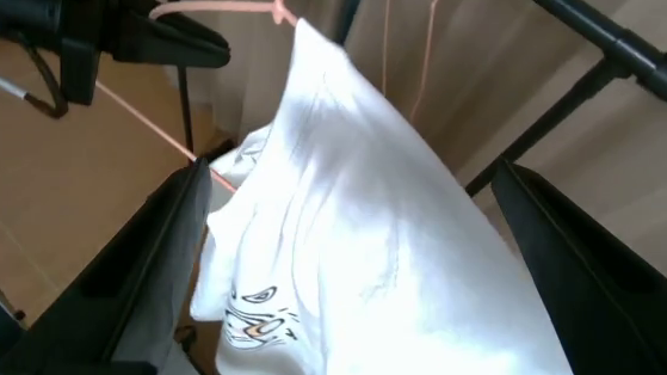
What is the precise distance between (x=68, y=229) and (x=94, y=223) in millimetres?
80

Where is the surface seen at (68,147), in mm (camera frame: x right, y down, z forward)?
(-981, -148, 1390)

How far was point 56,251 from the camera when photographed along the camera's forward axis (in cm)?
121.5

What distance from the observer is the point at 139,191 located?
54.03 inches

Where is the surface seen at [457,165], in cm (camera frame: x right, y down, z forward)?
(27.7, -4.8, 86.3)

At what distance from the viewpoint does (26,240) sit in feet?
3.954

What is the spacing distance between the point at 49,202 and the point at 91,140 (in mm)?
280

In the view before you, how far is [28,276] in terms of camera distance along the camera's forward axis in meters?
1.160

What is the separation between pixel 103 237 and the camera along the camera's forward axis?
126.9cm

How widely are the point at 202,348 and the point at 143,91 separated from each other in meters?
1.072

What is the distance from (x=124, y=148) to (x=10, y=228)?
1.470 ft

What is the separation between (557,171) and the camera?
0.705 metres

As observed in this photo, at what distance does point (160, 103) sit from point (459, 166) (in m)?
1.278

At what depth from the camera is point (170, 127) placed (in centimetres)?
154.5

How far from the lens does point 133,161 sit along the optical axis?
1.431m

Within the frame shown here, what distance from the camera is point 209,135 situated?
154.5cm

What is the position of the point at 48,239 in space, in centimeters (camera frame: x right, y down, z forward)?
(-93.6, 17.1, 122.4)
